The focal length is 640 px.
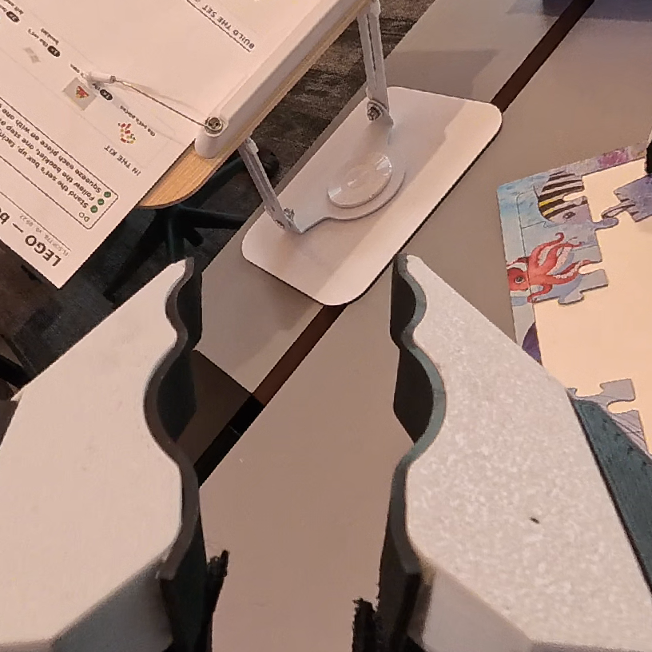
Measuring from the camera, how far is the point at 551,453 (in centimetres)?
8.5

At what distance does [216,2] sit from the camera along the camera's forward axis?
1.426 feet

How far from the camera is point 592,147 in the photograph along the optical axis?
0.490 meters

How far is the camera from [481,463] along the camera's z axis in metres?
0.083

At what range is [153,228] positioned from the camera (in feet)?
6.136

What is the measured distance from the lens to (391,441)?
1.422 ft

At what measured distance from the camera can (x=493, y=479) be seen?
8.1cm

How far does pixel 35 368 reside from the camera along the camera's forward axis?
81.59 inches
